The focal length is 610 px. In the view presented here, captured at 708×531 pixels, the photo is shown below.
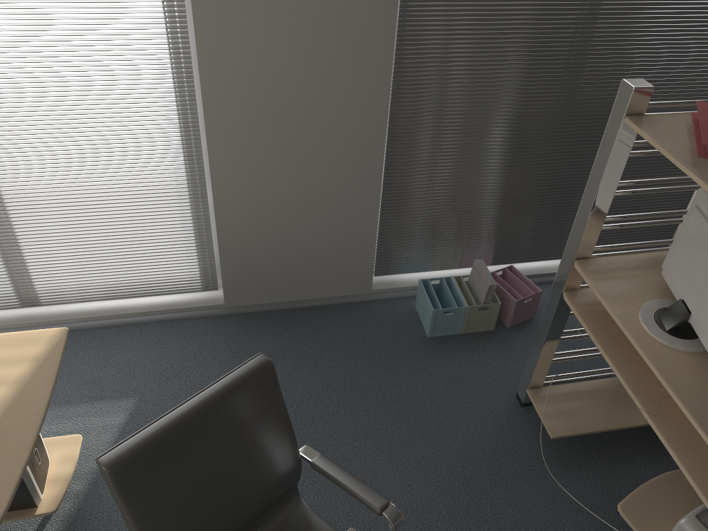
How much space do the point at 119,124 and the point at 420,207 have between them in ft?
4.88

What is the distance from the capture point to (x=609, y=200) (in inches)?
85.2

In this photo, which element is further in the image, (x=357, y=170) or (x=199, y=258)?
(x=199, y=258)

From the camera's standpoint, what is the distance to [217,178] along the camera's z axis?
9.06ft

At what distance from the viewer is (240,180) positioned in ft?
9.16

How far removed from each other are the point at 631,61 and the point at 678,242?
1.22m

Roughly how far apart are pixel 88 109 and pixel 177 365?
1232 millimetres

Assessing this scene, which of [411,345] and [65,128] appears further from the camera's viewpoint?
[411,345]

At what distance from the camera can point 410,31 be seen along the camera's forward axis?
2.58 metres

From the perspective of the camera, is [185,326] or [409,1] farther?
[185,326]

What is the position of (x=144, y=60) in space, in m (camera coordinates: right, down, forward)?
(-0.83, -0.81, 2.44)

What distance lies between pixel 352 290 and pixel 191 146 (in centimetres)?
117

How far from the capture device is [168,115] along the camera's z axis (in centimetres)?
260

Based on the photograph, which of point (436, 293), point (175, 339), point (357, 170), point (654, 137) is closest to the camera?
point (654, 137)

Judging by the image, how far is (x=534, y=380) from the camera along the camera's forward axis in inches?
109

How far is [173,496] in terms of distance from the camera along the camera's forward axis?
4.92ft

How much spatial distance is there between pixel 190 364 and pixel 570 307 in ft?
5.80

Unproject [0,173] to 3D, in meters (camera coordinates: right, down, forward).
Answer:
(-1.51, -0.39, 2.62)

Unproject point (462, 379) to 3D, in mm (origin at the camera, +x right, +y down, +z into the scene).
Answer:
(527, 557, 2985)

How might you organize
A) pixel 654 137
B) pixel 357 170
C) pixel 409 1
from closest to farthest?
pixel 654 137, pixel 409 1, pixel 357 170

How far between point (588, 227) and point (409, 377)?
117cm

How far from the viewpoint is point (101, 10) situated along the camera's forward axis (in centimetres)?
231

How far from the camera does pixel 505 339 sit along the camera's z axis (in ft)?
10.5
